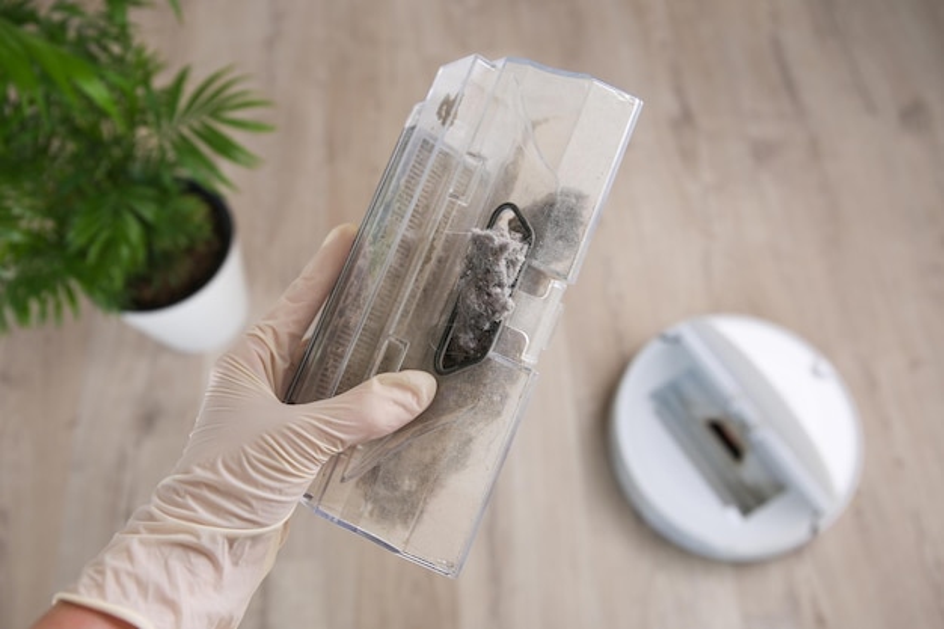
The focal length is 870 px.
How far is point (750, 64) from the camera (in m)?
1.473
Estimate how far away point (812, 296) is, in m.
1.322
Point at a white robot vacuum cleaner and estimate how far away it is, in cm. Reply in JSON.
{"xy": [735, 439], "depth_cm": 116.2}
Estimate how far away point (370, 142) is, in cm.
136.5
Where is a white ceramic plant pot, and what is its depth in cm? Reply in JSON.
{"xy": [202, 305], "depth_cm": 108.0}
